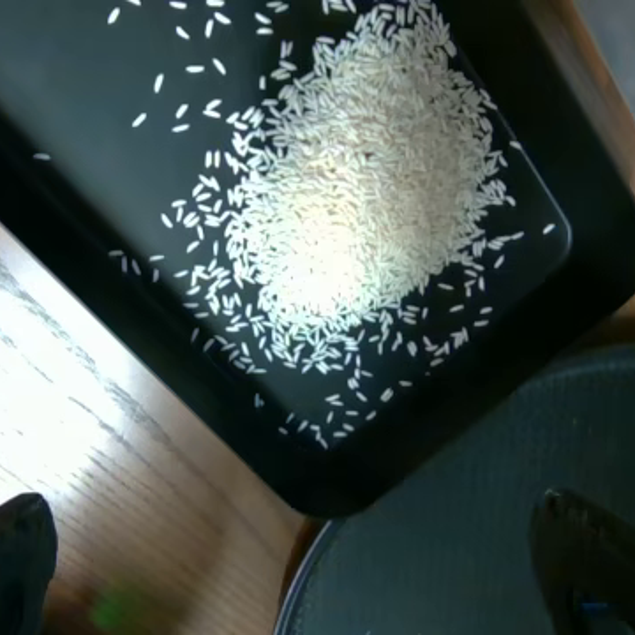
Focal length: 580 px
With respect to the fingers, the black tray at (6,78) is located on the left.
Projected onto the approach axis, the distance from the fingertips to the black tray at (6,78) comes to 164 mm.
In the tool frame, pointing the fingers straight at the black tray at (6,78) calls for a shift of 111 mm left and 59 mm up.
